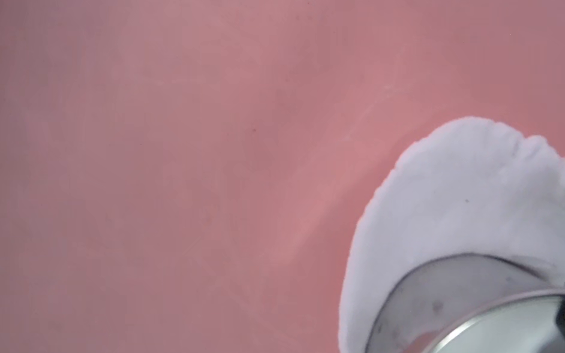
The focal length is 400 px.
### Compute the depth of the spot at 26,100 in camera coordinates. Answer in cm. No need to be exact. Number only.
11

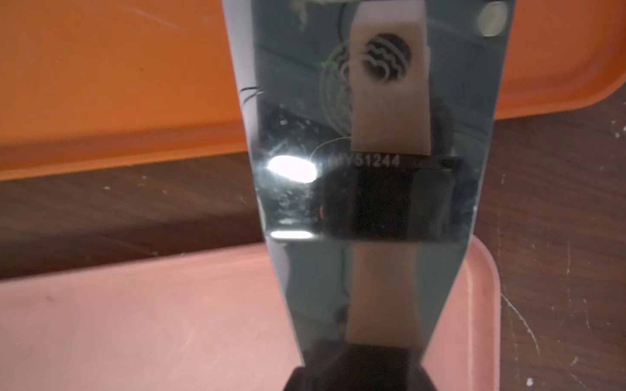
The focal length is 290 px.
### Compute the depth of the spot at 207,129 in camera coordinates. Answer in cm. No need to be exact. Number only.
13

